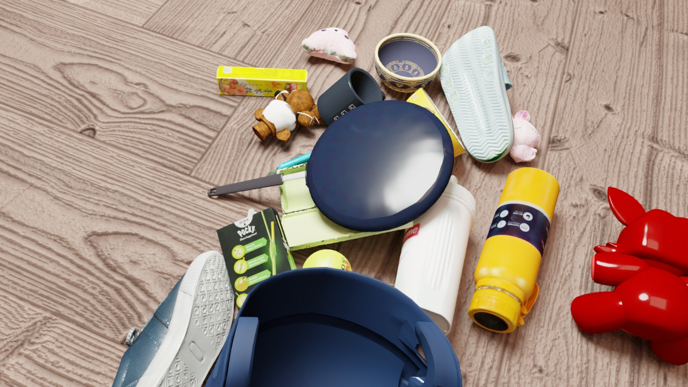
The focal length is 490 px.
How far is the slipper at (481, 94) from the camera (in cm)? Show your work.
Opposite edges: (461, 36), (501, 158)
Actual span across the line of sight: about 21.1 cm
Span in pixels = sqrt((501 - 461)^2 + (158 - 36)^2) = 128 px
Distance = focal length * actual span / span in pixels = 490 * 21.1 / 128 = 80.8 cm
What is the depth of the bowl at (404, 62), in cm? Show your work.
Opposite edges: (374, 62), (441, 62)
Actual span across the line of sight: about 11.5 cm
Span in pixels = 441 - 374 = 67 px
Distance = focal length * actual span / span in pixels = 490 * 11.5 / 67 = 84.1 cm
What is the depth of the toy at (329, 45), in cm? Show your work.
Opposite edges: (301, 42), (356, 55)
Actual span across the line of sight: about 10.2 cm
Span in pixels = sqrt((356 - 301)^2 + (55 - 42)^2) = 57 px
Distance = focal length * actual span / span in pixels = 490 * 10.2 / 57 = 87.7 cm
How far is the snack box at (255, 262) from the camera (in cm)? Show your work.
Opposite edges: (216, 230), (241, 305)
Actual span across the line of sight: about 10.0 cm
Span in pixels = sqrt((241 - 216)^2 + (305 - 230)^2) = 79 px
Distance = focal length * actual span / span in pixels = 490 * 10.0 / 79 = 62.0 cm
